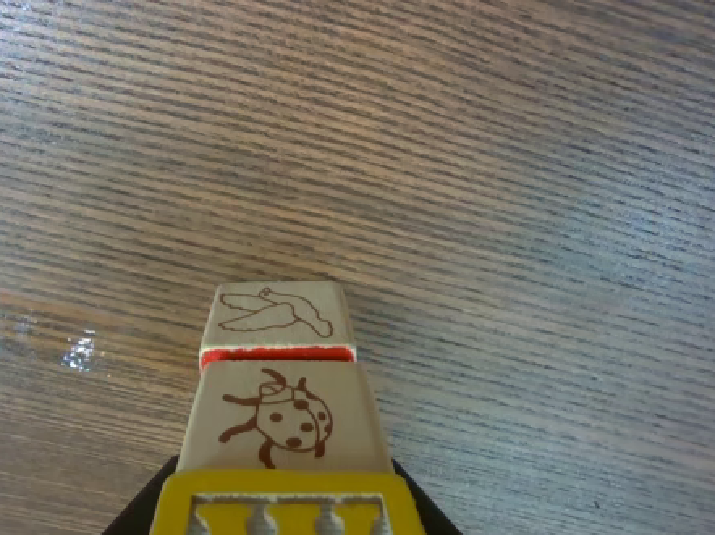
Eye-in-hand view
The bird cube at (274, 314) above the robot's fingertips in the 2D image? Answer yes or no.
yes
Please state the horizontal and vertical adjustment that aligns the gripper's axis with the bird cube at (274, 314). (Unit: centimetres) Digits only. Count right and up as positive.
(-0.2, 2.2)
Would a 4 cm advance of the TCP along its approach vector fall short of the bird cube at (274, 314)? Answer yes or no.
no
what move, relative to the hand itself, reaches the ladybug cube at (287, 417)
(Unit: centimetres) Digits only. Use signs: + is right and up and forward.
(0.1, 2.1, -0.9)
